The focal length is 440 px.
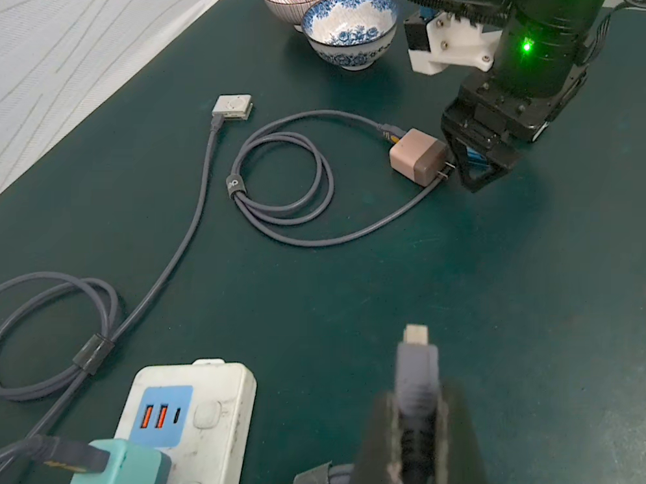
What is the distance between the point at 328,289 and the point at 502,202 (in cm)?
17.2

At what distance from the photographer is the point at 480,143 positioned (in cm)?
29.7

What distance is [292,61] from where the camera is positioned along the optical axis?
0.566 meters

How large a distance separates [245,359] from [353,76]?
333 millimetres

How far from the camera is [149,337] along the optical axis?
391 mm

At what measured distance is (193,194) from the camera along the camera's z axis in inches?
18.46

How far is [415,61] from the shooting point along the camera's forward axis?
0.345 m

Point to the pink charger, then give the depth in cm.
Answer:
(411,157), 39.8 cm

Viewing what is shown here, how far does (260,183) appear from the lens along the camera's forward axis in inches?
18.08

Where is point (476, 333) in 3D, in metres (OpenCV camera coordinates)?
(0.116, 0.063, 0.325)

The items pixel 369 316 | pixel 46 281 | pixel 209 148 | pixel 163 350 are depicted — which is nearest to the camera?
pixel 369 316

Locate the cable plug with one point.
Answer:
(415, 370)

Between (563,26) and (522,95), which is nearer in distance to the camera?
(563,26)

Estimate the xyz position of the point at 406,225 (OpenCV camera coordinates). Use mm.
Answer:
(77, -15, 391)

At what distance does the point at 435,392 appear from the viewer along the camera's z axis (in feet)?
0.308

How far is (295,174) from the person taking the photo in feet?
1.491

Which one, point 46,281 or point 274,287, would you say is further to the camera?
point 46,281

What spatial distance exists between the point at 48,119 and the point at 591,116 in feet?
2.047

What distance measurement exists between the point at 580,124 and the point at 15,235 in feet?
1.889
